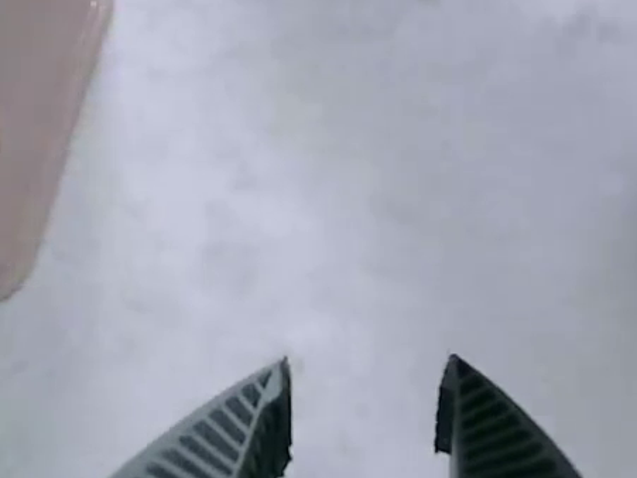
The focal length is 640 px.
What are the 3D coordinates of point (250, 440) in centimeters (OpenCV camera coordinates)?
(-1.1, 3.3, 10.3)

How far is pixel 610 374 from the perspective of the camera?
18.7cm

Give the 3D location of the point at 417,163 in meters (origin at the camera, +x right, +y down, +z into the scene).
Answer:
(0.034, -0.026, 0.218)

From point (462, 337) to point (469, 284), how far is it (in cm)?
1.7

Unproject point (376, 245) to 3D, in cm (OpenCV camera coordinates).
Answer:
(2.0, 0.2, 21.8)

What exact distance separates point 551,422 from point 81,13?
0.739 feet

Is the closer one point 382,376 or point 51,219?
point 382,376

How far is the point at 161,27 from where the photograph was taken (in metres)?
0.264

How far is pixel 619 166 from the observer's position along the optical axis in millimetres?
196

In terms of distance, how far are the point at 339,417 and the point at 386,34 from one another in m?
0.135

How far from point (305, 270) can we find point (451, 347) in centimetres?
5.7

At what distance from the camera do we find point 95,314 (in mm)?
254

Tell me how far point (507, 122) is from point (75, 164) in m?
0.171

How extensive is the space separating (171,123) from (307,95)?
0.057m

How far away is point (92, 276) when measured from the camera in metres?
0.256

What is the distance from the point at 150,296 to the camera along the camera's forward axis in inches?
9.69

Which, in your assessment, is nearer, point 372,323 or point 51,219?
point 372,323

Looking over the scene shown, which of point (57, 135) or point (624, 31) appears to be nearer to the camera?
point (624, 31)

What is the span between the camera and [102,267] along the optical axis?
0.838 ft

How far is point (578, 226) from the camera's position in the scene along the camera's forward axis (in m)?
0.197

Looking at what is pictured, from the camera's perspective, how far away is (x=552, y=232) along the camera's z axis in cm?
19.9
